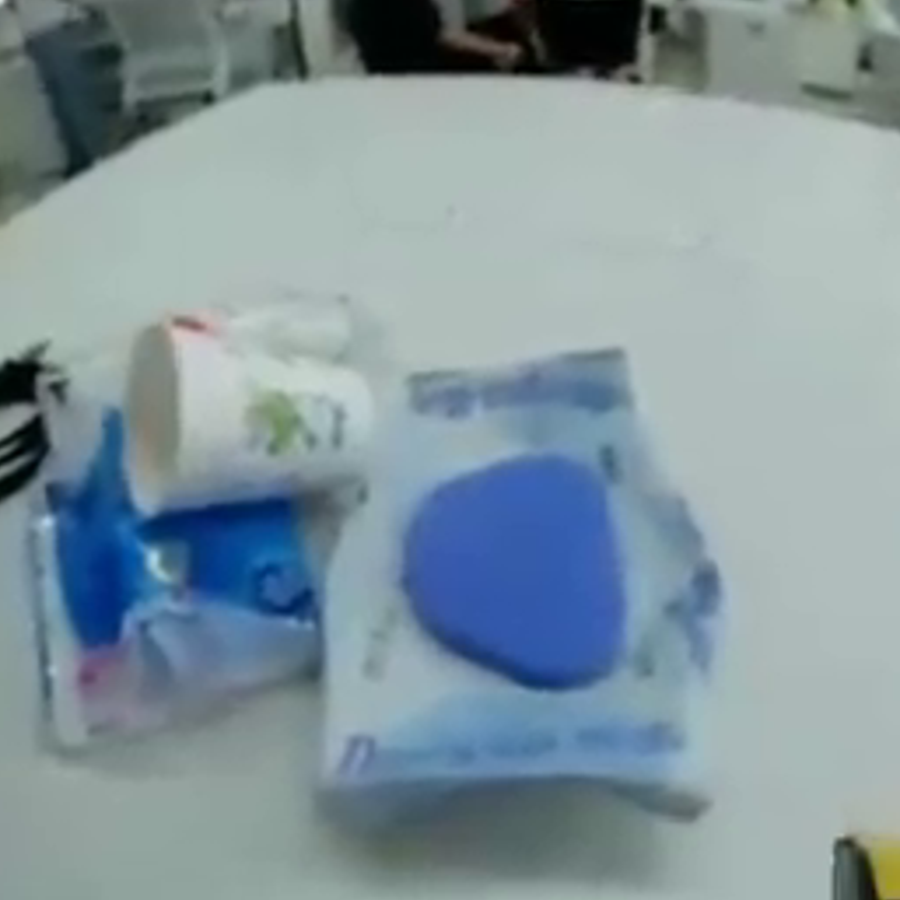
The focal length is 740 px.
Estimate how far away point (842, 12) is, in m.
2.072
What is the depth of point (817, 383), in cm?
33.5
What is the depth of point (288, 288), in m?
0.452
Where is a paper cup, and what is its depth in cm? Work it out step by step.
Location: (229, 425)
Edges: (250, 344), (250, 499)
Span in pixels = 499 - 344 = 155 px
Real span: about 5.4 cm
Depth = focal length * real span / span in pixels = 740 * 5.4 / 155 = 25.8 cm
